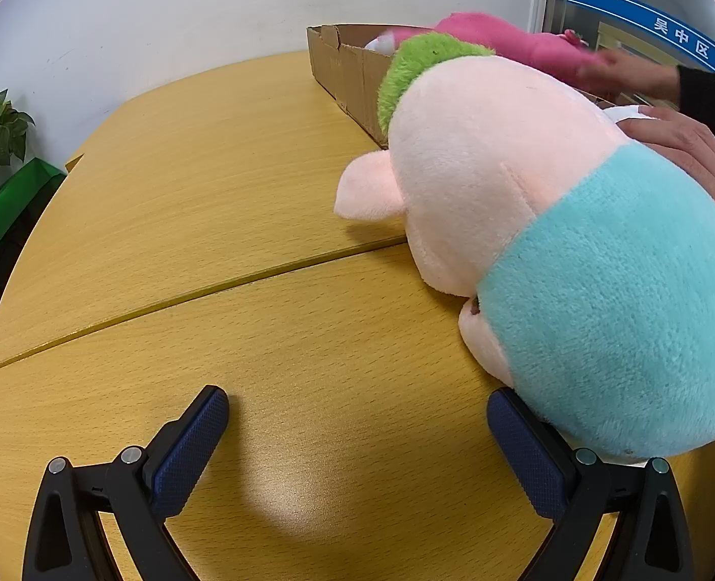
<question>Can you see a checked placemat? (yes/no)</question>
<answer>No</answer>
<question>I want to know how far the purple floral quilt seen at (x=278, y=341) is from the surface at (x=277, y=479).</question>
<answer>Not found</answer>
<question>Is it the wooden table seen at (x=211, y=203) or the surface at (x=129, y=372) that's closer to the camera?</question>
<answer>The surface at (x=129, y=372)</answer>
